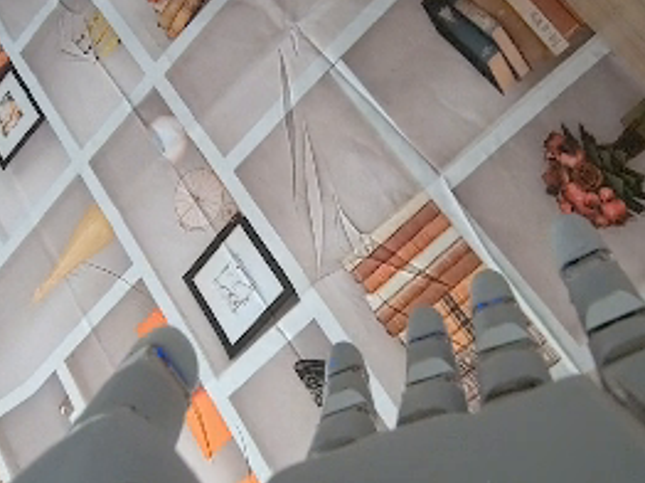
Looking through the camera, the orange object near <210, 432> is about 57 cm away.
